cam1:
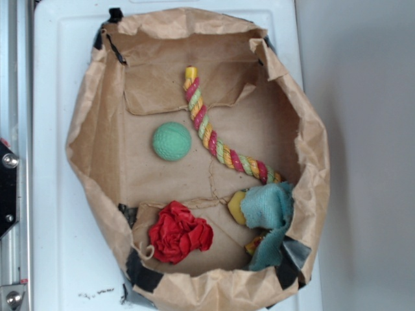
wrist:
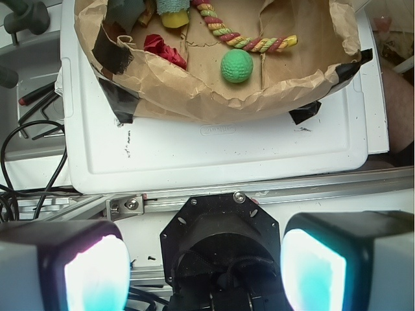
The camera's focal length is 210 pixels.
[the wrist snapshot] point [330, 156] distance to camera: 27.2 cm
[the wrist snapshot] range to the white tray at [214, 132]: 27.9 cm
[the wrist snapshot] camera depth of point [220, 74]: 28.5 cm
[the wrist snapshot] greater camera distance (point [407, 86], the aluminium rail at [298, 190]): point [407, 86]
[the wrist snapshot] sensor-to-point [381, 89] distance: 27.6 cm
